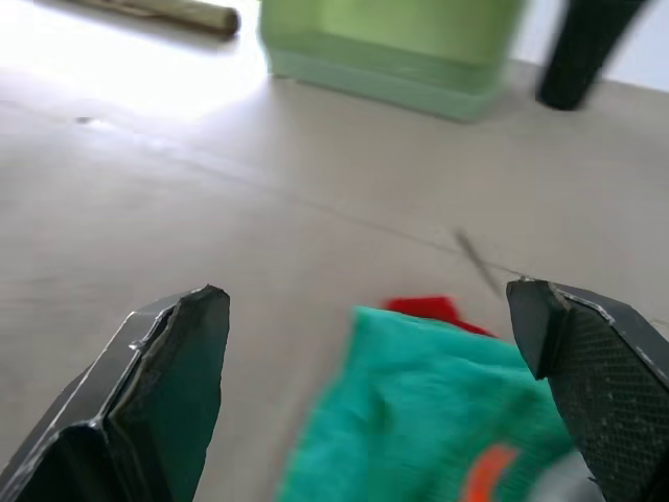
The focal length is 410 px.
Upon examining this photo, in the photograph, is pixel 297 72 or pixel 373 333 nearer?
pixel 373 333

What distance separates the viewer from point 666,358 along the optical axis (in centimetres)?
6.2

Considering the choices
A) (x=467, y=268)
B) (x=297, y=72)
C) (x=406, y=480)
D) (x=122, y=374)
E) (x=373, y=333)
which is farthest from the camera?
(x=297, y=72)

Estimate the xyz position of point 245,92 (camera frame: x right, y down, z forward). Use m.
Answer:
(-0.101, -0.176, 0.460)

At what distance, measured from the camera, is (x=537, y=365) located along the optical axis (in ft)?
0.286

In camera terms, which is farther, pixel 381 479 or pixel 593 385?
pixel 381 479

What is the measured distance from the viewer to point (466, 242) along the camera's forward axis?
0.310 metres

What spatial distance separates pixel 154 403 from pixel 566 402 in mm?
77

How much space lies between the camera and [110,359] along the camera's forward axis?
64mm

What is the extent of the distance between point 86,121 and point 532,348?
45.6 centimetres

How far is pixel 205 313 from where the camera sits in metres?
0.084

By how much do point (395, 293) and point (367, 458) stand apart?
4.43 inches

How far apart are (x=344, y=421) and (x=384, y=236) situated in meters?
0.151

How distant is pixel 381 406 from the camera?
0.197 meters

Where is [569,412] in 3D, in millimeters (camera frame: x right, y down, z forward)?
(47, 32, 80)

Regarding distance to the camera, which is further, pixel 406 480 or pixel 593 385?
pixel 406 480

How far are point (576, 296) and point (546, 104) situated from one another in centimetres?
47.1

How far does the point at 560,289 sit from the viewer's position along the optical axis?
8.6 centimetres

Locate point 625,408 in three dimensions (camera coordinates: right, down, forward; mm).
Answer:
(47, 26, 65)

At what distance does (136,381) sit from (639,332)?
0.081 m

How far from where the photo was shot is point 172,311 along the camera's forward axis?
77 millimetres

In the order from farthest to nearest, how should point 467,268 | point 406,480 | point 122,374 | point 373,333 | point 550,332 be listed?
point 467,268, point 373,333, point 406,480, point 550,332, point 122,374

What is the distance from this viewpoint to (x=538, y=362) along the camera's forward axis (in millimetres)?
87
